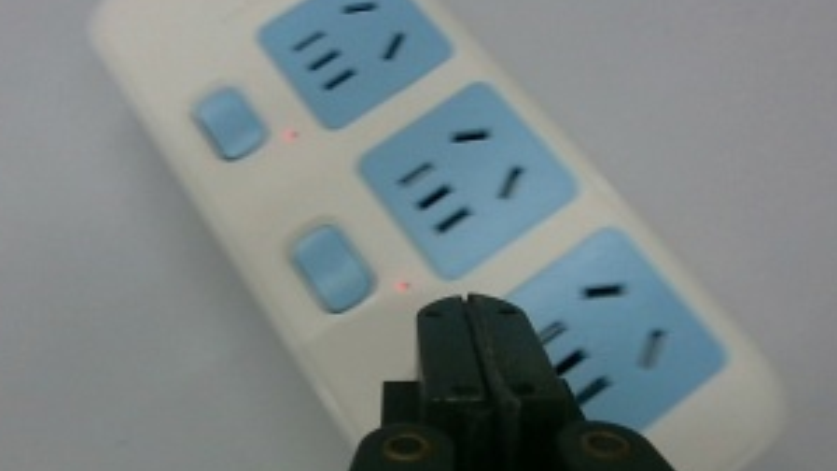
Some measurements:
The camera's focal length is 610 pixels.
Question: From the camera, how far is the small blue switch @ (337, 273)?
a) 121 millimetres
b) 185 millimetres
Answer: a)

